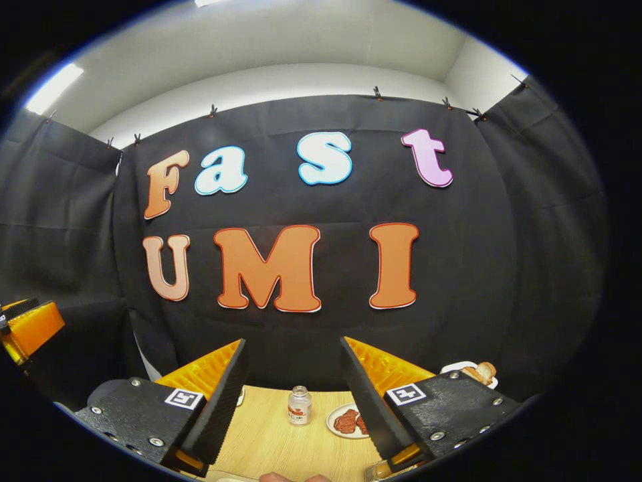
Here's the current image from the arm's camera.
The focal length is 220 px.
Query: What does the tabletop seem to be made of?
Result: Light-coloured wood
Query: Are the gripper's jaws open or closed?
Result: The gripper's jaws are open.
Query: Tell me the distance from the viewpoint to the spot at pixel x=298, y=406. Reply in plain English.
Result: Close to 38.3 cm.
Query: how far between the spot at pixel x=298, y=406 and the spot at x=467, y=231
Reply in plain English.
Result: roughly 81.5 cm
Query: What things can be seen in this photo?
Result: Gripper jaws, a table, a small clear jar, plates with food-like items, a black curtain with clips, colourful letters, a ceiling light
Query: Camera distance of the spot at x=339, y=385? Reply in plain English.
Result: 63.0 cm or so.
